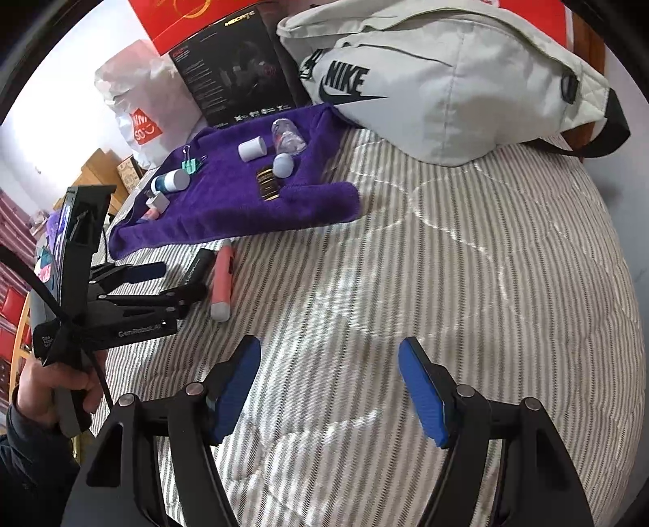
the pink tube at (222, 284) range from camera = 20.8 cm
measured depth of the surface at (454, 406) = 6.6 cm
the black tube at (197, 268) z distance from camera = 22.5 cm
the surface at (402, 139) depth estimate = 23.3 cm
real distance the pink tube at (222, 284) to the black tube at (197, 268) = 4.4 cm
